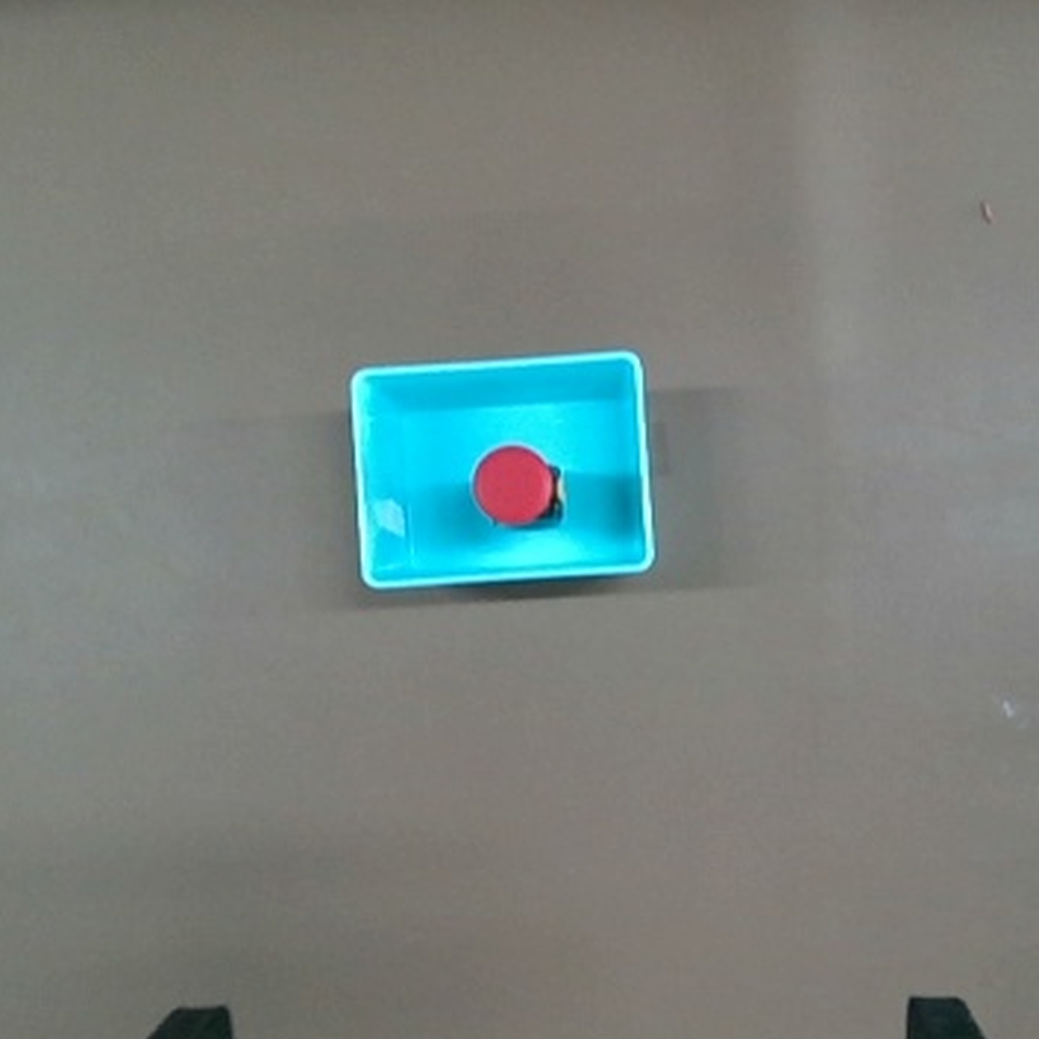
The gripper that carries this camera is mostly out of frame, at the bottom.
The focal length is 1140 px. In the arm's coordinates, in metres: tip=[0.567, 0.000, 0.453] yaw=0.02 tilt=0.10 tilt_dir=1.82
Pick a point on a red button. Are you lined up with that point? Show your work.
Red button: pixel (512, 482)
Going straight down, the gripper lands at: (651, 717)
Offset right in the image ≈ -0.063 m
Offset up in the image ≈ 0.121 m
Image right, in the arm's axes = (cos(yaw), sin(yaw)) = (cos(0.02), sin(0.02)) = (1.000, 0.020)
Image up, in the arm's axes = (-sin(yaw), cos(yaw)) = (-0.020, 1.000)
Move = offset right · image right + offset up · image up = -0.063 · (1.000, 0.020) + 0.121 · (-0.020, 1.000) = (-0.065, 0.120) m
Target = tip + move = (0.567, 0.000) + (-0.065, 0.120) = (0.502, 0.120) m
Distance to move = √((-0.065)² + 0.120²) = 0.136 m
Lined up (within 0.02 m)? 0.136 ≥ 0.02, so no
